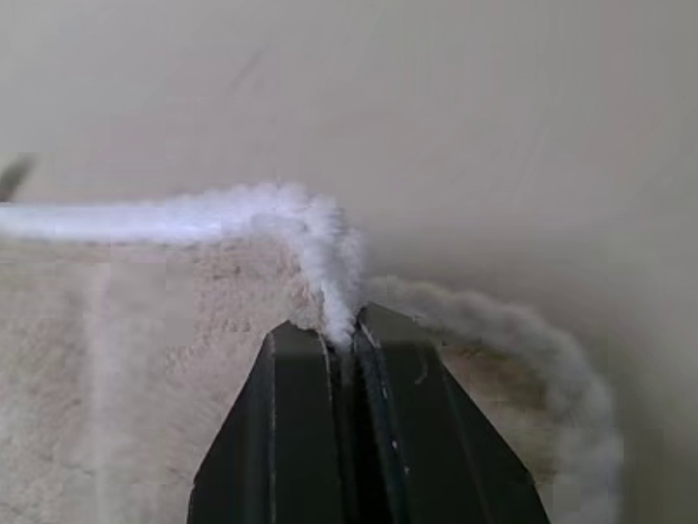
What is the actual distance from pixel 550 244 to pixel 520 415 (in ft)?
0.119

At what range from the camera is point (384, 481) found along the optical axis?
0.210ft

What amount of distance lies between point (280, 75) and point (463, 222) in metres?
0.090

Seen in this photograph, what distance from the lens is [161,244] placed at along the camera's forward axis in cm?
12.7

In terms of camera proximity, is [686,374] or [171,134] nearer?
[686,374]

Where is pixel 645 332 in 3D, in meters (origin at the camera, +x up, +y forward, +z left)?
(-0.011, 0.111, -0.046)

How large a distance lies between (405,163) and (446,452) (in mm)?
92

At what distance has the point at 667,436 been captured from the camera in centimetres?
10.1

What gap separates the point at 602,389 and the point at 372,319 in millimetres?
41

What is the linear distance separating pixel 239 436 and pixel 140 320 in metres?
0.054

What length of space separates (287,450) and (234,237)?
0.063 metres

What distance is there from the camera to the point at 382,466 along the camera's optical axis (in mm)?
65

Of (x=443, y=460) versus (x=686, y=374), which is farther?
(x=686, y=374)

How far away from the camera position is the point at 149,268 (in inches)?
4.83

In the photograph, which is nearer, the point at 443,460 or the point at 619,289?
the point at 443,460

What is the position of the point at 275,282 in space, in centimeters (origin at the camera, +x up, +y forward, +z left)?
(-0.3, 11.0, 1.2)

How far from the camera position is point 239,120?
19.1 cm

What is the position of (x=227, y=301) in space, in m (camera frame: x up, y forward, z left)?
(-0.007, 0.110, 0.020)

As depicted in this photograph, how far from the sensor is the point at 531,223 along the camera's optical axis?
0.133 meters

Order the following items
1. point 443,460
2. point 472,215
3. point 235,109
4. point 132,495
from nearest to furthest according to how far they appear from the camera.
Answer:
point 443,460
point 132,495
point 472,215
point 235,109

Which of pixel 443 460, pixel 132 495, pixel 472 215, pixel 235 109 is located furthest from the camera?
pixel 235 109

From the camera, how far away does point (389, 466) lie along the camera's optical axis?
0.064 metres

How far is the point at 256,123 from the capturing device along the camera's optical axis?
0.608 ft
